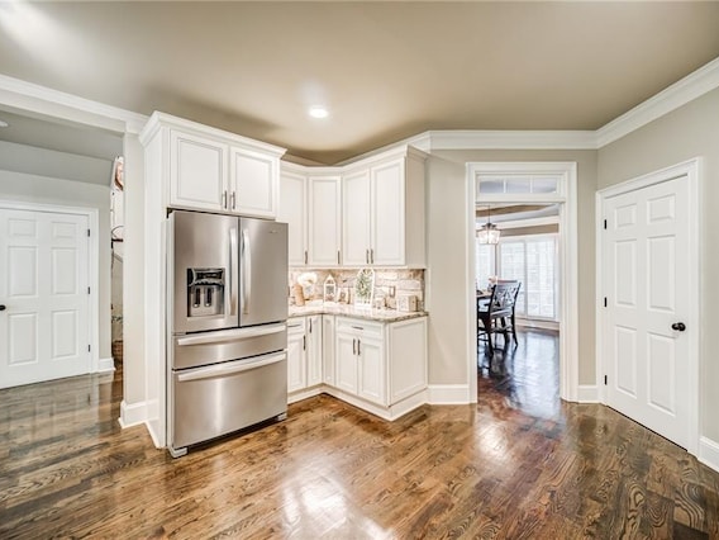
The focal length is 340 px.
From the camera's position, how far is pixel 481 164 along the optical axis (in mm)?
3445

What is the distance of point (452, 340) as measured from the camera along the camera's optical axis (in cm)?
346

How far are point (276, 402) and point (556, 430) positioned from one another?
7.95 feet

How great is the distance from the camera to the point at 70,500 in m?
2.04

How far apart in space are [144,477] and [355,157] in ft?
12.2

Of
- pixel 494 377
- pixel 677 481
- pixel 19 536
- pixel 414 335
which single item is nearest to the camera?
pixel 19 536

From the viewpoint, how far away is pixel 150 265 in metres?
2.98

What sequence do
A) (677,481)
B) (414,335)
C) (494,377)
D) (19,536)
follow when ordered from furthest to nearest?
(494,377) > (414,335) > (677,481) > (19,536)

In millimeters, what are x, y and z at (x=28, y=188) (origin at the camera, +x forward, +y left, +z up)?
(4146, 4014, 991)

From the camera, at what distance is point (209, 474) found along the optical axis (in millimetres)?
2292

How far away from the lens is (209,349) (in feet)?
8.67

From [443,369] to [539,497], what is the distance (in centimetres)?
151

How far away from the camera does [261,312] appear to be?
2.95m

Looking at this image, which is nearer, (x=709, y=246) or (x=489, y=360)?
(x=709, y=246)

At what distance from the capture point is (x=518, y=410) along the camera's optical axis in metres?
3.24

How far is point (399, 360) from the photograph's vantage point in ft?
10.4

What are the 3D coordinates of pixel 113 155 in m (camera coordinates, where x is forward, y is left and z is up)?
(3.72, 2.68, 1.25)

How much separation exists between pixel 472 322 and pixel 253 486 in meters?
2.42

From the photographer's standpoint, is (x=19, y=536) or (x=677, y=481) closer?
(x=19, y=536)

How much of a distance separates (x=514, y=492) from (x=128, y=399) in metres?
3.18

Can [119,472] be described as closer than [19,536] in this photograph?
No

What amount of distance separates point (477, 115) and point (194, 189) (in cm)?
254

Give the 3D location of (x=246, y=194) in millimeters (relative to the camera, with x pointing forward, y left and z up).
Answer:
(3017, 1005, 671)
